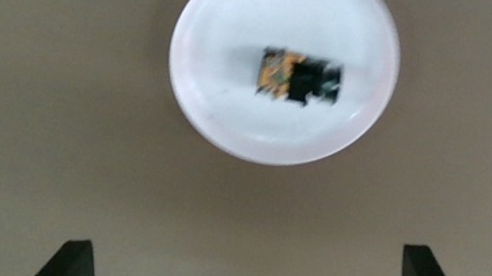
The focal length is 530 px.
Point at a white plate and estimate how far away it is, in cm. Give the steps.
Location: (303, 3)
Edges: (170, 58), (398, 58)
Size in the image = 398 − 170 = 228 px
Physical size ≈ 18.7 cm
Distance from the camera = focal length × physical size ÷ size in the image = 530 × 18.7 ÷ 228 = 43.5 cm
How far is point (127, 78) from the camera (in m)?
0.452
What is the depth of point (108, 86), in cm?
45.4
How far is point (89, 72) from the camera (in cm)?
44.9
